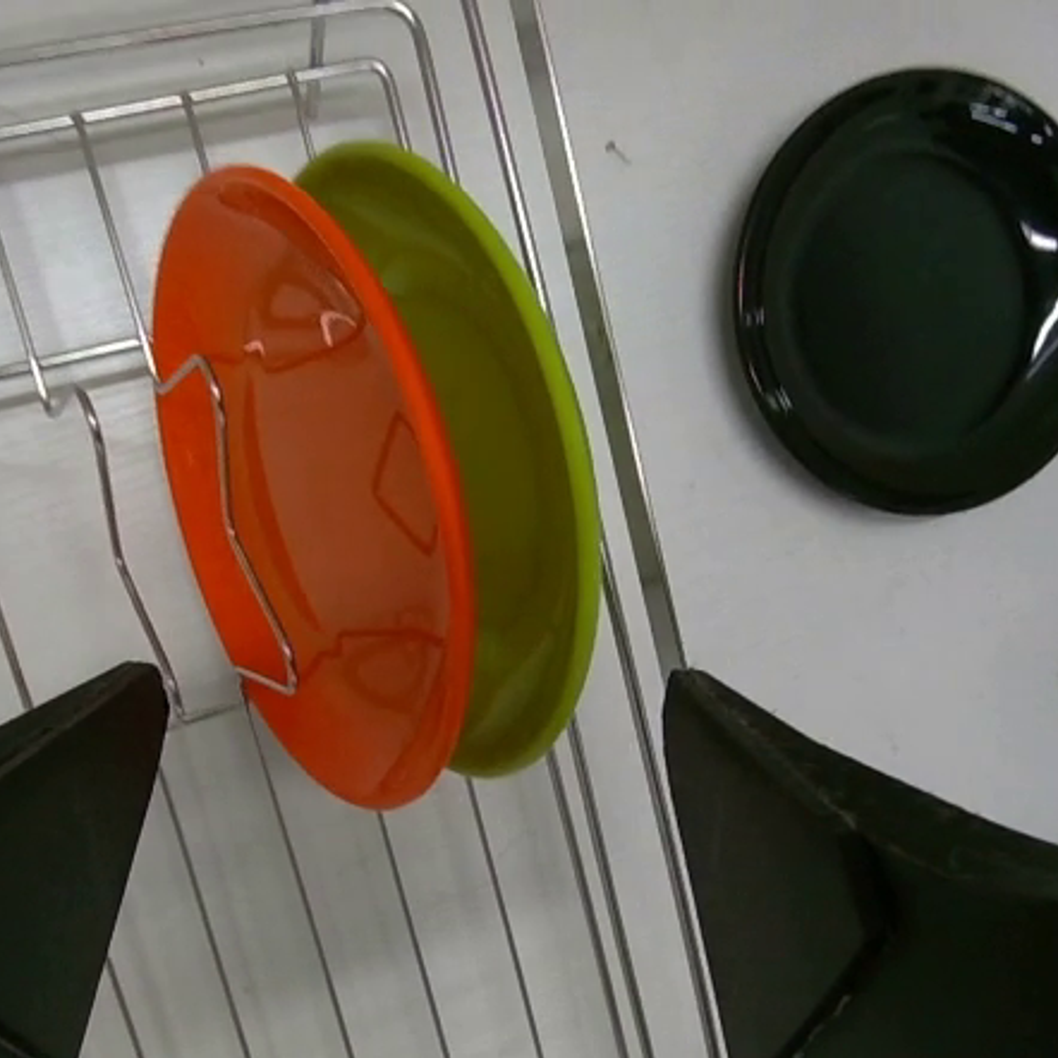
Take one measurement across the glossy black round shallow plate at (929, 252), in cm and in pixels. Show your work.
Physical size: about 14.9 cm
Edge pixels: (927, 70), (927, 511)
Size in pixels = 511 - 70 = 441 px
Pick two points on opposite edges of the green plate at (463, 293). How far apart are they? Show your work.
Physical size: about 12.2 cm
Edge pixels: (400, 149), (554, 737)
Size in pixels = sqrt((554 - 400)^2 + (737 - 149)^2) = 608 px
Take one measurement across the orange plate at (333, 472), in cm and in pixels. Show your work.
Physical size: about 14.2 cm
Edge pixels: (215, 174), (413, 797)
Size in pixels = sqrt((413 - 215)^2 + (797 - 174)^2) = 654 px
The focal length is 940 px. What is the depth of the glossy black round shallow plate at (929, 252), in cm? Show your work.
Distance = focal length * physical size / size in pixels = 940 * 14.9 / 441 = 31.8 cm
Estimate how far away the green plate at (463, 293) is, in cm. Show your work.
Distance = focal length * physical size / size in pixels = 940 * 12.2 / 608 = 18.9 cm
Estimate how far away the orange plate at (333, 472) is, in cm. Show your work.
Distance = focal length * physical size / size in pixels = 940 * 14.2 / 654 = 20.4 cm
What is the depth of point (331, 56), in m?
0.292
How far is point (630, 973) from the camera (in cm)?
34.6
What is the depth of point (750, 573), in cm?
33.8
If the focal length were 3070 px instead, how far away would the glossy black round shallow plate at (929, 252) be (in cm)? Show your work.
Distance = focal length * physical size / size in pixels = 3070 * 14.9 / 441 = 103.7 cm
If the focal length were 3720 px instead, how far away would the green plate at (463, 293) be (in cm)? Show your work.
Distance = focal length * physical size / size in pixels = 3720 * 12.2 / 608 = 74.6 cm
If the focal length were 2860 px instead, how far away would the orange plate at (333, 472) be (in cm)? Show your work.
Distance = focal length * physical size / size in pixels = 2860 * 14.2 / 654 = 62.1 cm
